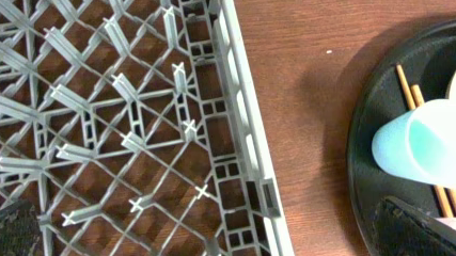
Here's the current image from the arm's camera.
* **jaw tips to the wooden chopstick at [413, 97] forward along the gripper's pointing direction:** 28.3 centimetres
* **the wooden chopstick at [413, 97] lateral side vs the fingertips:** right
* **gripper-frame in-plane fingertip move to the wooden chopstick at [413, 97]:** right: 23.5 centimetres / down: 10.5 centimetres
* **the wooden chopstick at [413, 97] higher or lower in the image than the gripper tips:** higher
